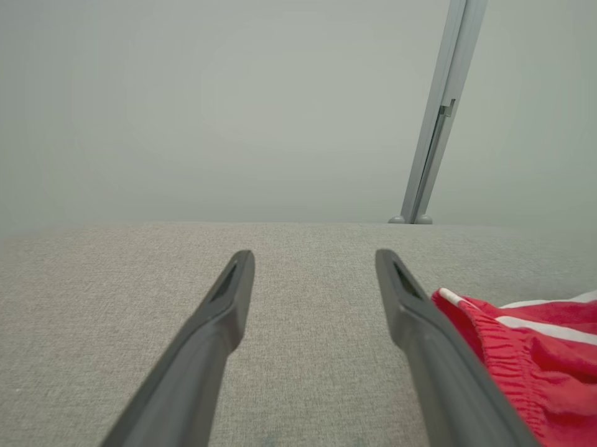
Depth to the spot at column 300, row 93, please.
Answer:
58.6 cm
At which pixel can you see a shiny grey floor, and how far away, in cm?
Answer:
I can't spot any shiny grey floor.
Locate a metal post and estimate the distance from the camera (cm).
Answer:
column 437, row 117, 62.4 cm
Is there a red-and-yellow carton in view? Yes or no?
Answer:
no
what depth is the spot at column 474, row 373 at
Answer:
5.7 cm
